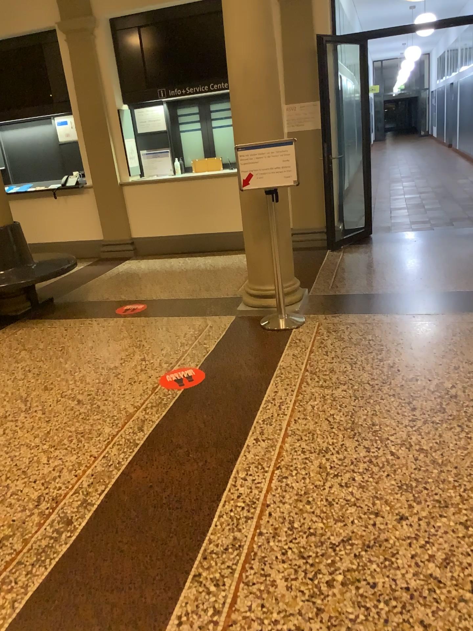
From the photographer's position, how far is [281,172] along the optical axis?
3713mm

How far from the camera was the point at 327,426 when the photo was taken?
2.64 meters

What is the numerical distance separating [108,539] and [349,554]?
0.93m

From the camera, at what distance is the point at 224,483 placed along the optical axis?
2.31 metres

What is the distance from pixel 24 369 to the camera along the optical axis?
3.80 metres

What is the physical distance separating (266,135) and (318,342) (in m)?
1.59

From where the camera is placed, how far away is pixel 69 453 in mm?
2662

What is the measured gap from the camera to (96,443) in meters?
2.72

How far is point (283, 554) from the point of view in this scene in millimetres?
1888

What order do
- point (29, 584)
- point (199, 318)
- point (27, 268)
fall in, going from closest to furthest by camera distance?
1. point (29, 584)
2. point (199, 318)
3. point (27, 268)

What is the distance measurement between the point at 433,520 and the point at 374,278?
124 inches

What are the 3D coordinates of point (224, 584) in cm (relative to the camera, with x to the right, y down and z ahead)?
(-4, 94, 179)

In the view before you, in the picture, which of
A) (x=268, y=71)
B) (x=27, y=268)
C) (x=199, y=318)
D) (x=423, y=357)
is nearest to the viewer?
(x=423, y=357)

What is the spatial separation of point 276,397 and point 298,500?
892mm

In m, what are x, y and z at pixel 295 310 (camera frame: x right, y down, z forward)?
(0.49, 0.02, 4.23)

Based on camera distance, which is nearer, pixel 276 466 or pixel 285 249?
pixel 276 466

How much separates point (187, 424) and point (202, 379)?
0.52m

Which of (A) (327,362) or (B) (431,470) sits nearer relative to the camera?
(B) (431,470)

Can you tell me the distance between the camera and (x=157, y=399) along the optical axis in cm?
312

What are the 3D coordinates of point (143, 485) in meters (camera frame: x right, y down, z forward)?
(-0.42, 0.80, 2.35)

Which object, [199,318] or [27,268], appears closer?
[199,318]

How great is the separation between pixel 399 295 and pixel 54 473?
306 cm

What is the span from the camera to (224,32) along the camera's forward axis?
3.80 m
